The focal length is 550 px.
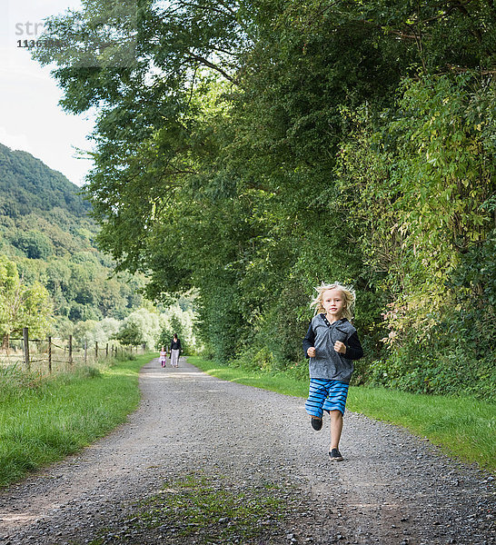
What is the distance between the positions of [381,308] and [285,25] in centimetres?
751

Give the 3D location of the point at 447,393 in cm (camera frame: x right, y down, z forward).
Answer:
(414, 252, 1148)

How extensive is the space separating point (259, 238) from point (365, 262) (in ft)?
36.1

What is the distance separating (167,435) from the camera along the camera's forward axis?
26.9 feet

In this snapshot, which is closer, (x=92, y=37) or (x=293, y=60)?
(x=293, y=60)

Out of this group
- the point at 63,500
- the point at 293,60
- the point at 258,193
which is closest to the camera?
the point at 63,500

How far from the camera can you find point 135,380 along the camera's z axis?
21938 millimetres

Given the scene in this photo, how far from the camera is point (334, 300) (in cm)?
626

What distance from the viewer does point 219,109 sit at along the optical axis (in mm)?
26250

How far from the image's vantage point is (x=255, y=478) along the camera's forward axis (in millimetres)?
5254

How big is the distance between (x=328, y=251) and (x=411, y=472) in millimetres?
10594

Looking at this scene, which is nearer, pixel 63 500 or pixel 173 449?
pixel 63 500

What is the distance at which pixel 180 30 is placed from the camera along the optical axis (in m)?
18.9

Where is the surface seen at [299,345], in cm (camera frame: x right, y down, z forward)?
(193, 275, 2081)

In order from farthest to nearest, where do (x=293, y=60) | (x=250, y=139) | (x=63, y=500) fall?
(x=250, y=139)
(x=293, y=60)
(x=63, y=500)

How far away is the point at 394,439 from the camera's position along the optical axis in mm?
7281

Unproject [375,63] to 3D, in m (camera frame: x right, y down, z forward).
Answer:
(3.23, -5.29, 13.97)

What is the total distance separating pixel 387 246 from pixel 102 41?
39.6ft

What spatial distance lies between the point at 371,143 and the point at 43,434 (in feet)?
30.0

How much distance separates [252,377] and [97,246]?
423 inches

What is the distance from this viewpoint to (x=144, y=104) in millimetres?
18469

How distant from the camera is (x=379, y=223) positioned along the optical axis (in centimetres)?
1316

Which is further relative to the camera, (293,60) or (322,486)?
(293,60)
